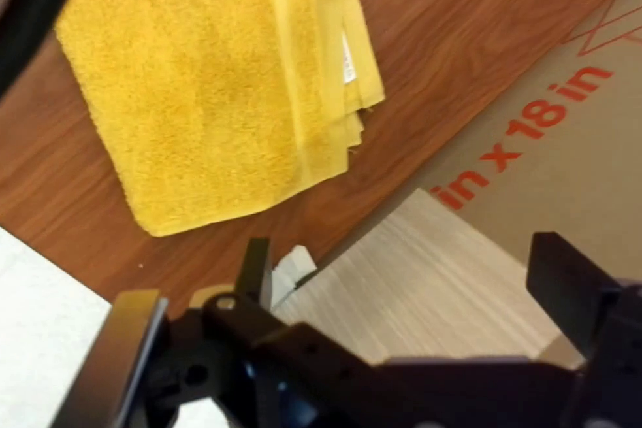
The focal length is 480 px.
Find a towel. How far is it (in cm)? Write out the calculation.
Position in the image: (202, 42)
Opposite edges: (89, 109), (367, 35)
Span in pixels = sqrt((367 - 89)^2 + (109 - 35)^2) = 288 px
Physical span: about 16.6 cm
Depth = focal length * physical span / span in pixels = 480 * 16.6 / 288 = 27.7 cm
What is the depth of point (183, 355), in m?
0.109
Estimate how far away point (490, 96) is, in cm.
35.5
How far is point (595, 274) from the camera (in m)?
0.128
